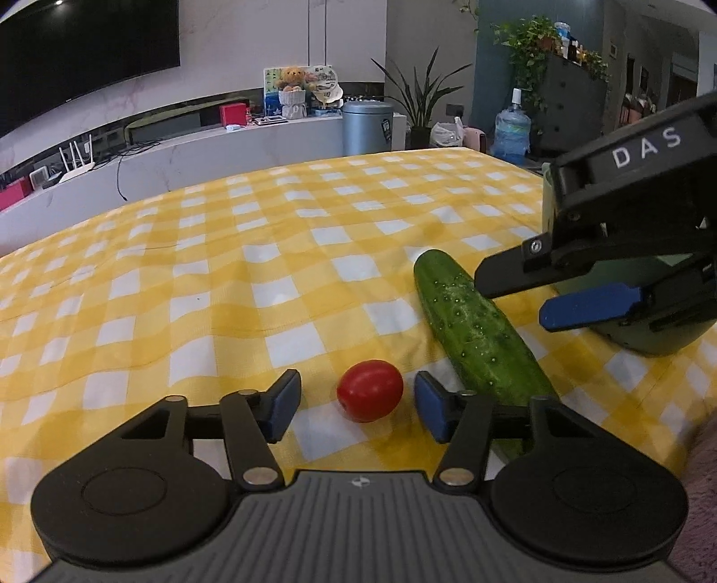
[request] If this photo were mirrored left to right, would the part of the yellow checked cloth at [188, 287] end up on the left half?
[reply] no
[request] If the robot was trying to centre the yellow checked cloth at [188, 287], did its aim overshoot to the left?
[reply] no
